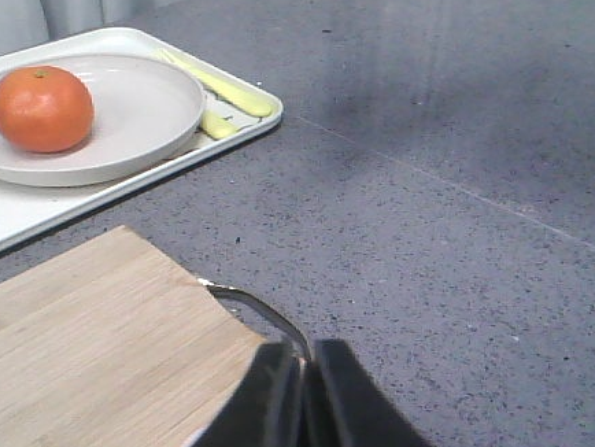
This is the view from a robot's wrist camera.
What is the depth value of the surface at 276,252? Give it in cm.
43.5 centimetres.
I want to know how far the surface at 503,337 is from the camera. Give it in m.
0.376 metres.
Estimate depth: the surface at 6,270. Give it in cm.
42.1 centimetres.
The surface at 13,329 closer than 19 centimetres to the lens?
No.
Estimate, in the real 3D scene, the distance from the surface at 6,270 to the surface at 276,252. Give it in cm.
16.8 centimetres.
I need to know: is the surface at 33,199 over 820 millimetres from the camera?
No.
